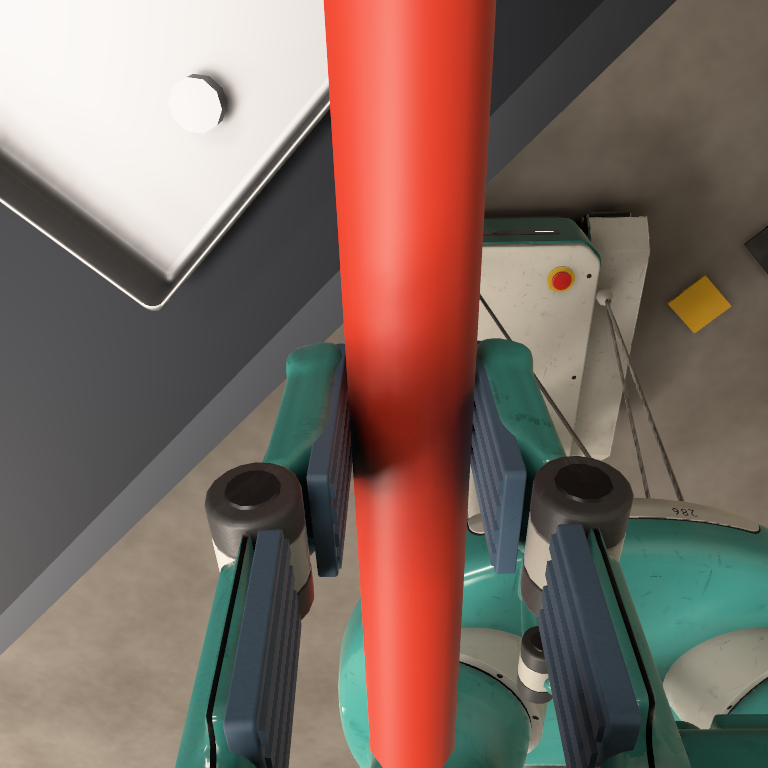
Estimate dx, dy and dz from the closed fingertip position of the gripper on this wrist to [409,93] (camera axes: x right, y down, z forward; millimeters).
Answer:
(-2, -50, -43)

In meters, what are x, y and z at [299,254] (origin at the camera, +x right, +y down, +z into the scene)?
(-0.059, -0.091, 0.464)

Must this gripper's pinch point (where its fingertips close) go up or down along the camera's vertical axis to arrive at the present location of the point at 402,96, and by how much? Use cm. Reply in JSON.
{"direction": "up", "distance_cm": 5.0}

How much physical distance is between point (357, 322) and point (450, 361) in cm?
1.8

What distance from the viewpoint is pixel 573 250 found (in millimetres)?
1116

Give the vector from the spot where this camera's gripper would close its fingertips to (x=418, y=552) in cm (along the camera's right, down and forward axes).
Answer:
(0.2, 2.7, 0.4)

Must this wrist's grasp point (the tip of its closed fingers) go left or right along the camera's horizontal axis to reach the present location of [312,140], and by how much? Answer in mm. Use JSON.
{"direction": "left", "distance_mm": 51}

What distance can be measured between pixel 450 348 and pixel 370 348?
0.014m

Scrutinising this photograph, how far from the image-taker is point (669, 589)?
0.590 metres

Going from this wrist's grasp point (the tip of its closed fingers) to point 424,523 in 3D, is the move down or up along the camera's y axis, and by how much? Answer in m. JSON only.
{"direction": "down", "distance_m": 0.020}

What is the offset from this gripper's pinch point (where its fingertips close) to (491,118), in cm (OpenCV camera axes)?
(6.2, -17.6, 27.9)

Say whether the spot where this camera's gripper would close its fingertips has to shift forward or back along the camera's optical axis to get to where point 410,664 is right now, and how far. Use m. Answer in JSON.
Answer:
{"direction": "forward", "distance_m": 0.024}

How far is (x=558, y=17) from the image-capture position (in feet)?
1.266

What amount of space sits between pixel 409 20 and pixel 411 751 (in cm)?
17.5

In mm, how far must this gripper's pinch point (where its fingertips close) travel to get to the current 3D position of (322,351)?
24

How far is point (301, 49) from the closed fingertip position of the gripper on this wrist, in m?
0.335

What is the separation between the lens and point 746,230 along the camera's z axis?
1.317 metres

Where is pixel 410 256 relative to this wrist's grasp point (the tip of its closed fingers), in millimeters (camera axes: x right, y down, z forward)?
(-1, -29, -30)

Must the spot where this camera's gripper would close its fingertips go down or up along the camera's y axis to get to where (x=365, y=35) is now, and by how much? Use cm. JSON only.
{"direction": "up", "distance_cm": 5.7}

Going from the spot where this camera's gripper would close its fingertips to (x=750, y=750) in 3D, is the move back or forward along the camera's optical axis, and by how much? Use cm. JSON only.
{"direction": "forward", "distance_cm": 5.1}
